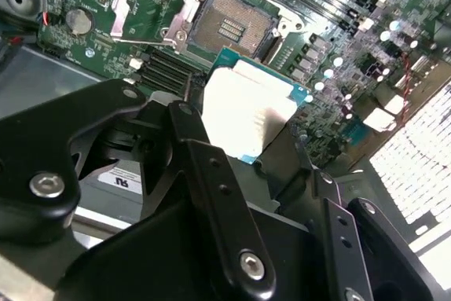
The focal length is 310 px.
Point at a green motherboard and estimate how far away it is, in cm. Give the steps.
Pixel: (328, 16)
Edge pixels: (61, 55), (440, 55)
Size in pixels = 440 - 61 = 379 px
Physical size ~ 32.1 cm
Depth = focal length * physical size / size in pixels = 310 * 32.1 / 379 = 26.3 cm
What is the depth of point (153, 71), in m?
0.275
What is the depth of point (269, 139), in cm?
16.2
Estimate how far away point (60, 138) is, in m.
0.076
